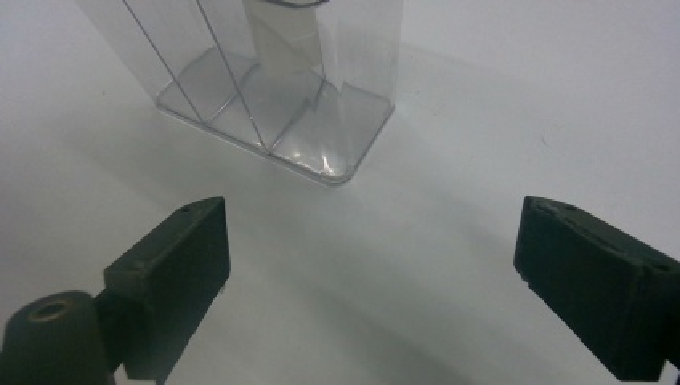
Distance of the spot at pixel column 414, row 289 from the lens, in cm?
13.3 cm.
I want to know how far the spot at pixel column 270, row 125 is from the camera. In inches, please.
5.7 in.
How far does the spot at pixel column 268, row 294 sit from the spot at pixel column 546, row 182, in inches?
5.0 in.
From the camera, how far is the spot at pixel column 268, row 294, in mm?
137 mm.
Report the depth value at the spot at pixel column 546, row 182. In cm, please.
15.1 cm.
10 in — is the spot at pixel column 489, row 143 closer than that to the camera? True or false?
True.
